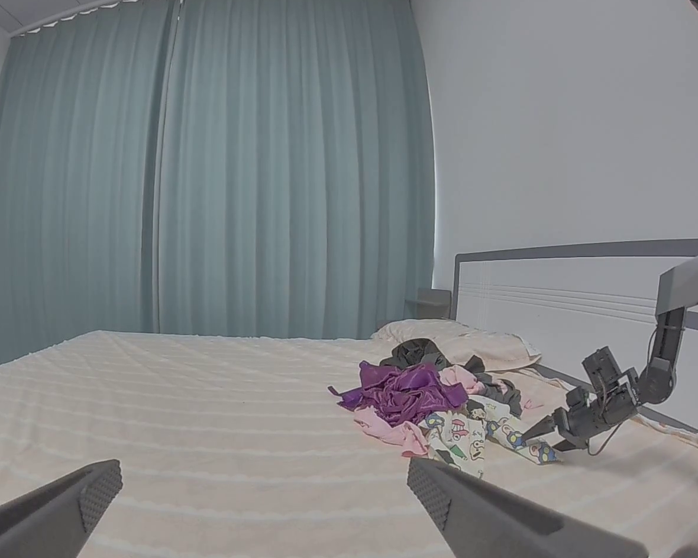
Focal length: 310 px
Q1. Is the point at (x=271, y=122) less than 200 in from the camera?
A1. Yep

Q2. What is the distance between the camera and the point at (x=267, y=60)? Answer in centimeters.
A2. 174.5 cm

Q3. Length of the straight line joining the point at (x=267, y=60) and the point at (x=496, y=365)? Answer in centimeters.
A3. 210.2 cm

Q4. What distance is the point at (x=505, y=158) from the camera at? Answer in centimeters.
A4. 135.6 cm

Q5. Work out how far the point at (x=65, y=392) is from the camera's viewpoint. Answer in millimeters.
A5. 527 mm

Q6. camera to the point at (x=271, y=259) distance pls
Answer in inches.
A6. 68.5 in

